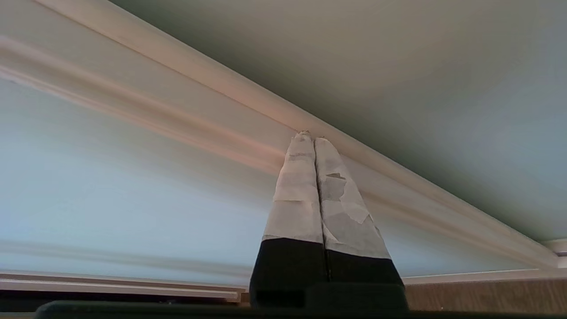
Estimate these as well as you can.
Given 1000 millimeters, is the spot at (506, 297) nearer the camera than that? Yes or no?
yes
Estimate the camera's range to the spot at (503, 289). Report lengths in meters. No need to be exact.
about 0.57 meters
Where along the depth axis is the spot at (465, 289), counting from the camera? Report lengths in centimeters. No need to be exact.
about 62 centimeters
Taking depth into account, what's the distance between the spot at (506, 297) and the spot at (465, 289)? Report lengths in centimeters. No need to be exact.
about 7 centimeters
